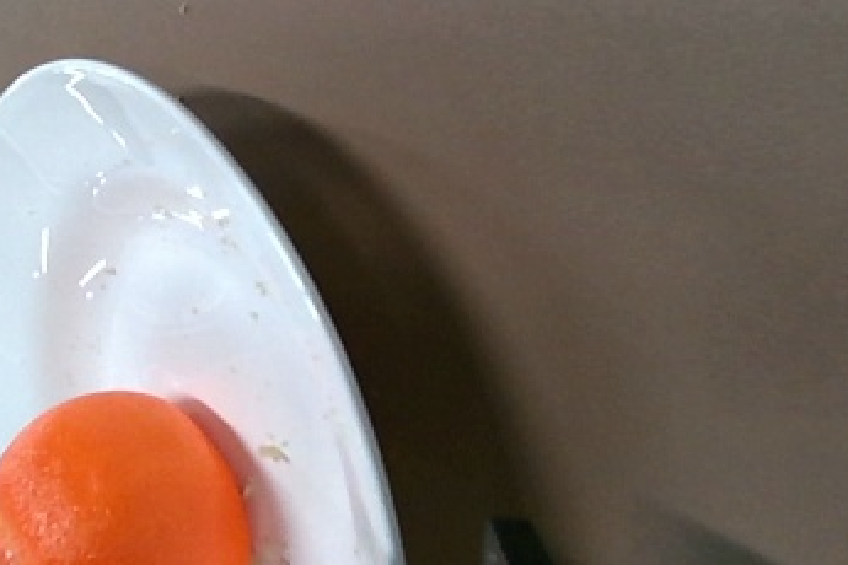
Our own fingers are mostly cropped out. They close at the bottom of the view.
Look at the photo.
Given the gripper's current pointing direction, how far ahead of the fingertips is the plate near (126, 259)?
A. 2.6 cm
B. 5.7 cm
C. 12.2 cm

C

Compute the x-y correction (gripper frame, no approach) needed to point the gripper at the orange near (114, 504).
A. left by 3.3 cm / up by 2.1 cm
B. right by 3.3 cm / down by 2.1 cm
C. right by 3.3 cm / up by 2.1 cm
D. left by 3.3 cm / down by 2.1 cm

D

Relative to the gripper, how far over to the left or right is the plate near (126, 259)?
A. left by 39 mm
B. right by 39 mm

A

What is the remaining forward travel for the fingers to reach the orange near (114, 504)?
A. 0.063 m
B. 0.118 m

A

